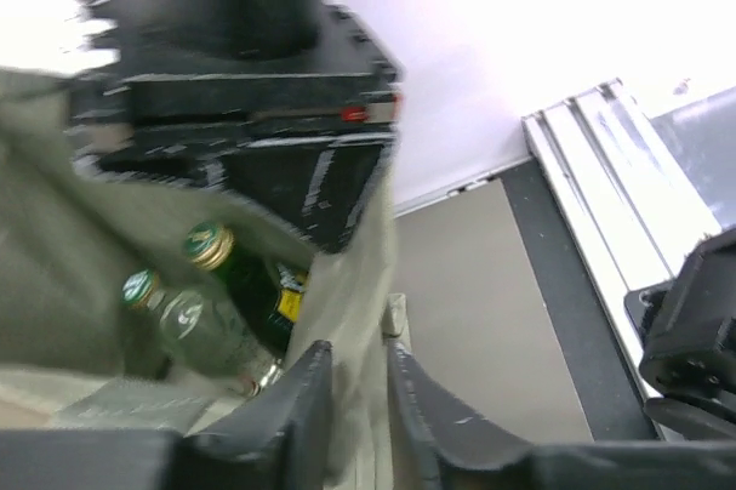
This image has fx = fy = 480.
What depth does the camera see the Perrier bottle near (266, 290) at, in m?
0.315 m
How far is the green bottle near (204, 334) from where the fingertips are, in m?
0.230 m
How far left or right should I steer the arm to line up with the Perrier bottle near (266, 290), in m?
left by 0.061 m
